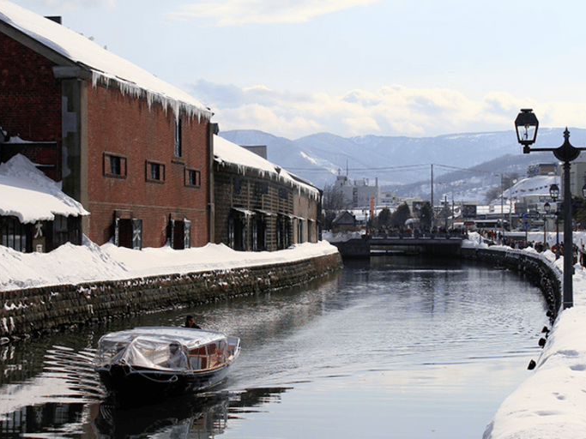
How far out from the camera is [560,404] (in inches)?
384

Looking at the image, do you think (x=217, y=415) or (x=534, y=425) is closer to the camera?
(x=534, y=425)

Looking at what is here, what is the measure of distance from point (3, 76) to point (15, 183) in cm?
654

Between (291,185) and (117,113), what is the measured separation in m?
31.5

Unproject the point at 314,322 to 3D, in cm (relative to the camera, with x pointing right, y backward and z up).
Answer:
(94, -3333, -456)

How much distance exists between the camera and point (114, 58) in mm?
46173

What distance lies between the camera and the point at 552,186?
2016 inches

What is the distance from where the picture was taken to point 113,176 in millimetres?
37667

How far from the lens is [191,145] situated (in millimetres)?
46329

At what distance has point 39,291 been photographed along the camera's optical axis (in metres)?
26.2

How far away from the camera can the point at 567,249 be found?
20913 millimetres

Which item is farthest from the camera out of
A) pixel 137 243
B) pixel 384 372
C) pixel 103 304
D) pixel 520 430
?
pixel 137 243

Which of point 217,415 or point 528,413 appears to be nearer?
point 528,413

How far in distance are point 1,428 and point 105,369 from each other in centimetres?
291

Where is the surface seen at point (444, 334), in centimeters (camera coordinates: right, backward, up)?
(591, -2950, -449)

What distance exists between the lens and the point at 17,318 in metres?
24.7

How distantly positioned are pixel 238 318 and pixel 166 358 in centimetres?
1534

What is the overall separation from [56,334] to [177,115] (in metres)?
20.8

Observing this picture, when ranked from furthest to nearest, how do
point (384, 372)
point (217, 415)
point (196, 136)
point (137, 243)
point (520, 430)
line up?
point (196, 136)
point (137, 243)
point (384, 372)
point (217, 415)
point (520, 430)

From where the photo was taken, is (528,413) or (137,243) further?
(137,243)

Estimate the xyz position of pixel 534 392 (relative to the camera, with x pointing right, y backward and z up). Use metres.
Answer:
(3.40, -10.66, -2.43)

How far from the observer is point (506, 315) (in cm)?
3620

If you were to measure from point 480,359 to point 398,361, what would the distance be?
8.25ft
